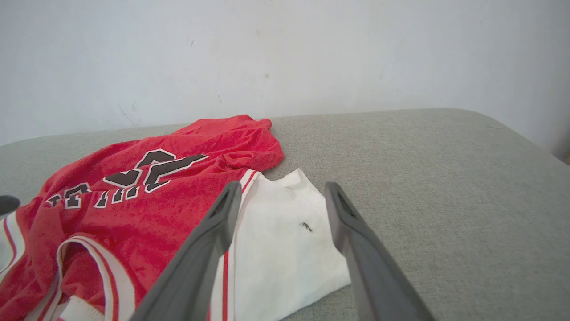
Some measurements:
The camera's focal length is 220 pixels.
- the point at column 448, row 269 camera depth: 0.169 m
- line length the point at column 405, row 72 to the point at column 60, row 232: 0.629 m
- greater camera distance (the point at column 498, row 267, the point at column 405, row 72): the point at column 405, row 72
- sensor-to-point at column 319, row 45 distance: 0.474 m
